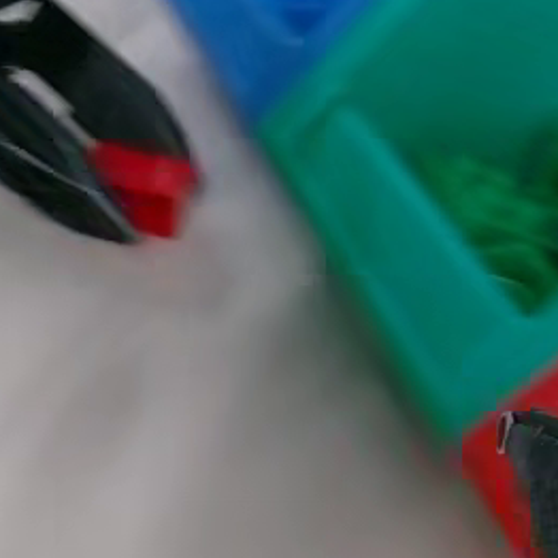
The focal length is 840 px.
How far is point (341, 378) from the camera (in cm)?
23.2
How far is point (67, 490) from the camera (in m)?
0.204
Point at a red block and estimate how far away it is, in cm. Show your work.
Position in the image: (154, 186)
Edges: (132, 224), (148, 154)
Size in pixels = sqrt((148 - 132)**2 + (224 - 154)**2) = 72 px
Actual size ~ 2.2 cm
Distance = focal length * actual size / size in pixels = 840 * 2.2 / 72 = 25.7 cm
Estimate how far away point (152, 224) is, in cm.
25.9
